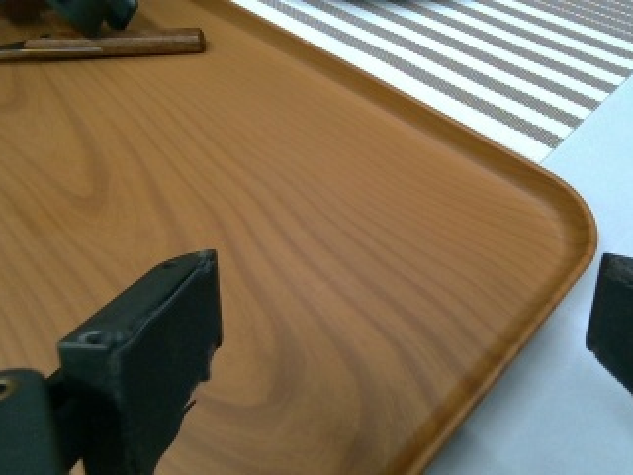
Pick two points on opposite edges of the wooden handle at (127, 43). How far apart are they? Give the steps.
True size ~ 10.5 cm
Opposite edges: (26, 47), (204, 40)
Apparent size = sqrt((204 - 26)**2 + (47 - 40)**2) = 178 px
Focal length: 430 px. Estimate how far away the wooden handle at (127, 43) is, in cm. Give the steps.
Distance from the camera = focal length * true size / apparent size = 430 * 10.5 / 178 = 25.4 cm
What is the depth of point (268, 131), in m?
0.217
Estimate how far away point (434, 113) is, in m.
0.211
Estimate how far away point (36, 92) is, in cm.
23.9
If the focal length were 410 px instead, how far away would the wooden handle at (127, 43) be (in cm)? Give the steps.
Distance from the camera = focal length * true size / apparent size = 410 * 10.5 / 178 = 24.2 cm
